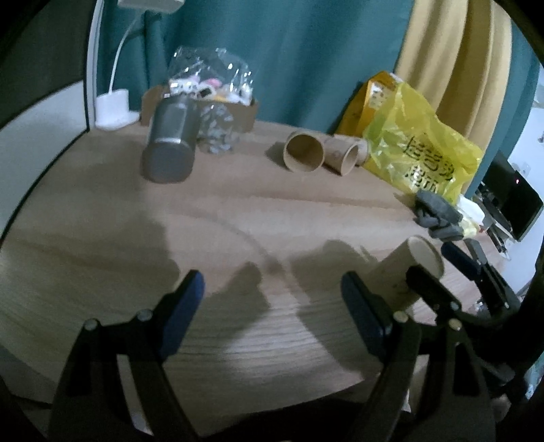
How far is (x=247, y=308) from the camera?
0.552ft

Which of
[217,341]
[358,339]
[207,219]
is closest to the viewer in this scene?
[217,341]

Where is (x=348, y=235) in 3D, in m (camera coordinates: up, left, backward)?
(-0.020, -0.107, -0.270)

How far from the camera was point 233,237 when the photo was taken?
0.723 ft

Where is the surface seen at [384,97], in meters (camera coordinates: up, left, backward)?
(0.340, -0.314, -0.438)

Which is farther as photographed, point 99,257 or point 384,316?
point 99,257

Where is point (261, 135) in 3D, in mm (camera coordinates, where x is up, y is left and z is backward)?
(192, 19, -445)

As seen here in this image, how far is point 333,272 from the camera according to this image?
0.717 feet

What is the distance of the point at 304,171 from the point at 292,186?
0.06 meters

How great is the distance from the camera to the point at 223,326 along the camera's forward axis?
0.496 ft

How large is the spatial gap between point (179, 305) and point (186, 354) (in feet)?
0.27

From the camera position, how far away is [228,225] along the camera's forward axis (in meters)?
0.23

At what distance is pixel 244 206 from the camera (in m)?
0.26

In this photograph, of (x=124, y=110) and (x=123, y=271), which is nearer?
(x=123, y=271)

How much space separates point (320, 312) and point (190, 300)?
0.437 feet

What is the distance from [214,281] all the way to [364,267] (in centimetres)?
17.5

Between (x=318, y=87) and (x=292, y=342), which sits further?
(x=318, y=87)

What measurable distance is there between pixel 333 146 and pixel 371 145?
0.15 metres

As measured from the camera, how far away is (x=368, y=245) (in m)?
0.27

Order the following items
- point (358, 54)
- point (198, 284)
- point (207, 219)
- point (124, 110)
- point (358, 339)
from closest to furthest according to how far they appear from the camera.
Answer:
point (198, 284) → point (358, 339) → point (207, 219) → point (124, 110) → point (358, 54)

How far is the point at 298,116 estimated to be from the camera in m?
0.55

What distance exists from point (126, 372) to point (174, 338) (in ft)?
0.33

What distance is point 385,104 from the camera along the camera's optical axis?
0.40m
